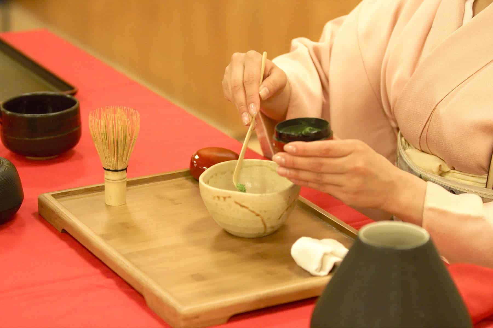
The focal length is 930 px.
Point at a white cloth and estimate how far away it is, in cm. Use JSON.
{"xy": [317, 254], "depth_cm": 97.3}
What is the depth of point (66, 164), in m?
1.318
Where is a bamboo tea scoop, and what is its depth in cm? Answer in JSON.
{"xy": [247, 137], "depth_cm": 110.5}
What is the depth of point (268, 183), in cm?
113.0
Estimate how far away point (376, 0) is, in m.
1.426
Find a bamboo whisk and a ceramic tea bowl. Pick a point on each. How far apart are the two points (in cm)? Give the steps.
Bamboo whisk: at (114, 147), depth ≈ 110.6 cm
Ceramic tea bowl: at (252, 202), depth ≈ 101.1 cm
Gap across the image ≈ 17.4 cm
Depth gap = 110.6 - 101.1 = 9.5 cm
Distance = √(gap across the image² + depth gap²) = √(17.4² + 9.5²) = 19.8 cm
